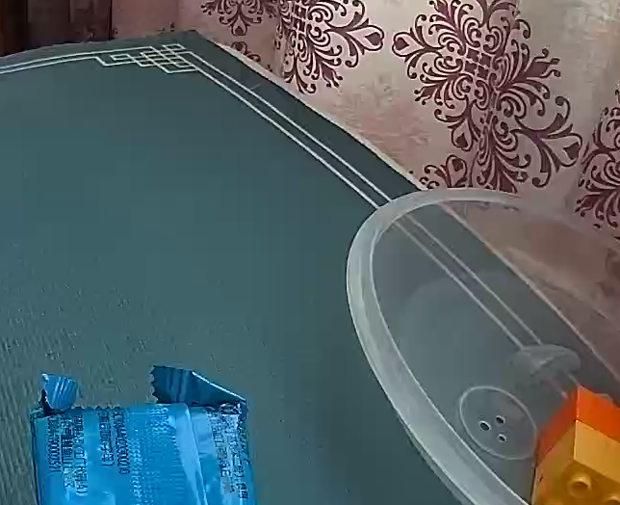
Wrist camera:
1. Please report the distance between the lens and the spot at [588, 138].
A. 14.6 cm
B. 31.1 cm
B
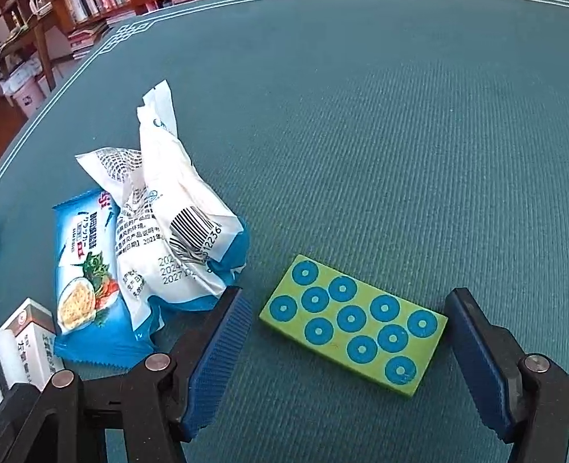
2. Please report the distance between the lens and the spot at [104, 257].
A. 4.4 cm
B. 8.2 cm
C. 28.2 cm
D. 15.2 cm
D
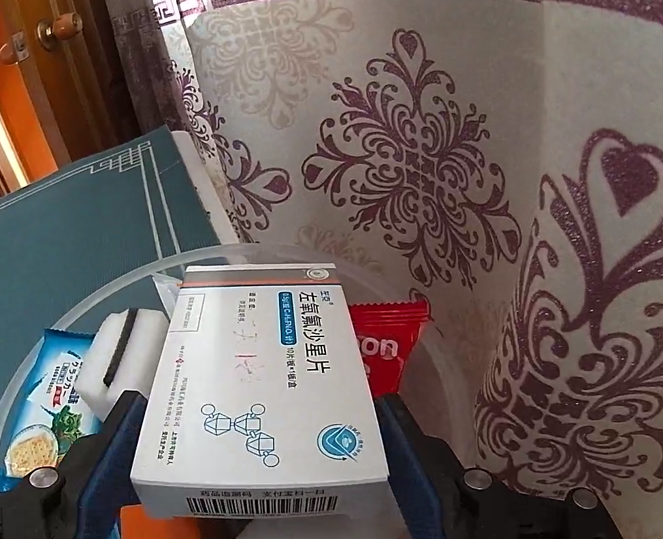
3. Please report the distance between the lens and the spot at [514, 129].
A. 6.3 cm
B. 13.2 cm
B
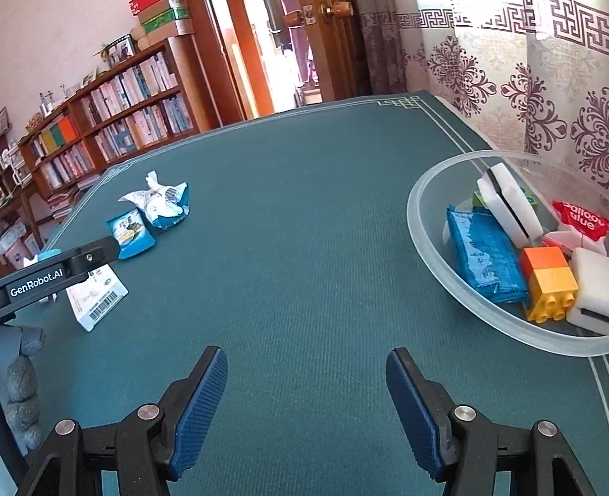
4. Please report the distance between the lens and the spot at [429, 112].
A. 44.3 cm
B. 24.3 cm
A
